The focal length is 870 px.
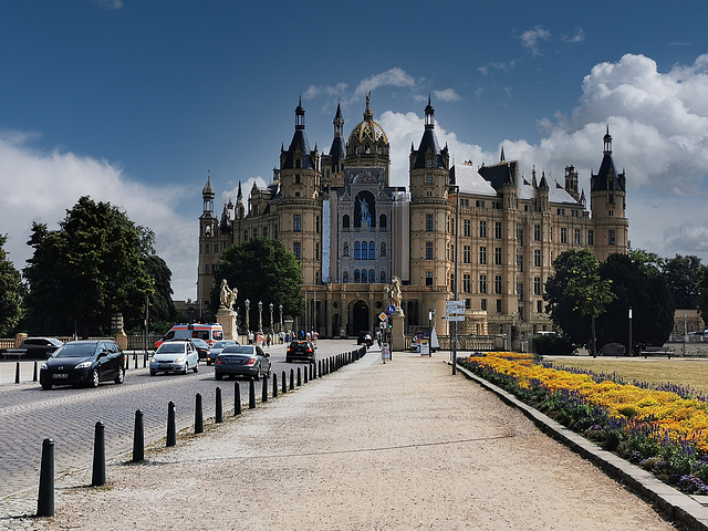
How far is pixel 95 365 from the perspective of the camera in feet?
87.2

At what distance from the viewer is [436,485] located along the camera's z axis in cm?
1004

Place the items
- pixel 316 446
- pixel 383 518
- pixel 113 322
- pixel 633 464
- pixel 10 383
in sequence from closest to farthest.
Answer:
pixel 383 518
pixel 633 464
pixel 316 446
pixel 10 383
pixel 113 322

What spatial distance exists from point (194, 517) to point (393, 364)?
3724cm

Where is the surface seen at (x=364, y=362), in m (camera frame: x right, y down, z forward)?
(0.60, 5.55, 49.75)

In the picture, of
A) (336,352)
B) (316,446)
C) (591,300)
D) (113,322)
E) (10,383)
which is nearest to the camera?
(316,446)

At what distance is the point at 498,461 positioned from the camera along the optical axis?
11.7 metres

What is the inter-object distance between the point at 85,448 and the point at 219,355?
695 inches

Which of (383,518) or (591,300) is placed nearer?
(383,518)

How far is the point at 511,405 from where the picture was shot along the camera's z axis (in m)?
19.9

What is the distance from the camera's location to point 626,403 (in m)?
14.4

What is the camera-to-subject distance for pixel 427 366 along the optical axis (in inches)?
1662

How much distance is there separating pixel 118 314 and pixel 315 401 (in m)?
37.4

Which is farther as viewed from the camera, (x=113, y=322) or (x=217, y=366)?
(x=113, y=322)

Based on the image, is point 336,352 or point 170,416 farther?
point 336,352

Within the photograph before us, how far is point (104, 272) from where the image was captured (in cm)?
5678

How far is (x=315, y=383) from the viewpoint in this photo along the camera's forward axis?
3034 cm

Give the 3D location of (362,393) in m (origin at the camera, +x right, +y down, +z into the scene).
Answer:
(0.24, 3.69, 25.03)

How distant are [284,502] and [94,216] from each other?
170 ft

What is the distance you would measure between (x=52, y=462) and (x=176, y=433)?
22.5 ft

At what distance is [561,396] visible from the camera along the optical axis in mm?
17203

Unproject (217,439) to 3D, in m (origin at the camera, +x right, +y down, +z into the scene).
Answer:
(-2.27, 2.90, 14.45)

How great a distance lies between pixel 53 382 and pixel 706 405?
1903 cm
